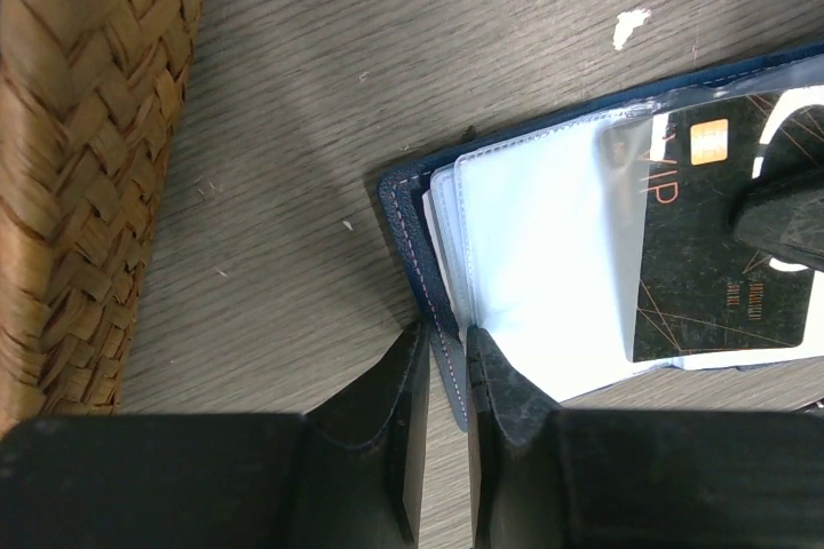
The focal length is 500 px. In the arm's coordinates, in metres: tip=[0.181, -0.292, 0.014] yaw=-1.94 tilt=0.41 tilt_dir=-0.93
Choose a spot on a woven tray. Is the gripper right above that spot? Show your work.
Woven tray: at (87, 94)
Spot straight below the gripper: (442, 336)
Offset right in the picture ≈ -0.053 m
Offset up in the picture ≈ 0.080 m
Picture right, in the arm's axes = (cos(yaw), sin(yaw)) = (cos(-1.94), sin(-1.94)) = (-0.361, -0.933)
Picture up, in the arm's axes = (-sin(yaw), cos(yaw)) = (0.933, -0.361)
Move = offset right × picture right + offset up × picture up = -0.053 × (-0.361, -0.933) + 0.080 × (0.933, -0.361) = (0.094, 0.021) m
Target = tip + move = (0.181, -0.292) + (0.094, 0.021) = (0.275, -0.271) m
Length of the move = √(0.094² + 0.021²) = 0.096 m
Lined up (within 0.02 m)? 0.096 ≥ 0.02, so no
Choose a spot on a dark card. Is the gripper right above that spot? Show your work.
Dark card: at (725, 297)
Spot straight below the gripper: (442, 336)
Offset right in the picture ≈ 0.085 m
Offset up in the picture ≈ 0.010 m
Picture right, in the arm's axes = (cos(yaw), sin(yaw)) = (cos(-1.94), sin(-1.94)) = (-0.361, -0.933)
Picture up, in the arm's axes = (-sin(yaw), cos(yaw)) = (0.933, -0.361)
Move = offset right × picture right + offset up × picture up = 0.085 × (-0.361, -0.933) + 0.010 × (0.933, -0.361) = (-0.021, -0.083) m
Target = tip + move = (0.181, -0.292) + (-0.021, -0.083) = (0.160, -0.375) m
Length of the move = √((-0.021)² + (-0.083)²) = 0.086 m
Lined up (within 0.02 m)? 0.086 ≥ 0.02, so no
